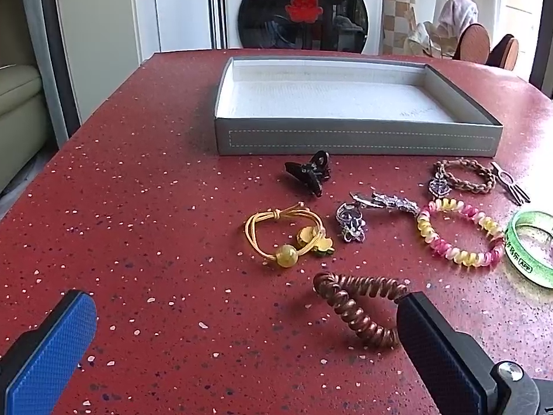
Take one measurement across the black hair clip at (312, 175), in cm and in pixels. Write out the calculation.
Physical size: about 2.9 cm
Edges: (307, 161), (319, 196)
Apparent size = sqrt((319 - 307)^2 + (196 - 161)^2) = 37 px
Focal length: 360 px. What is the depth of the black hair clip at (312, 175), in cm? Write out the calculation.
Depth = focal length * physical size / apparent size = 360 * 2.9 / 37 = 28.2 cm
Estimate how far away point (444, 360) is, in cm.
7.4
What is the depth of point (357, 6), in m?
1.195
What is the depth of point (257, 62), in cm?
47.7
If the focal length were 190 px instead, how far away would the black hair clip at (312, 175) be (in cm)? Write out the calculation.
Depth = focal length * physical size / apparent size = 190 * 2.9 / 37 = 14.9 cm
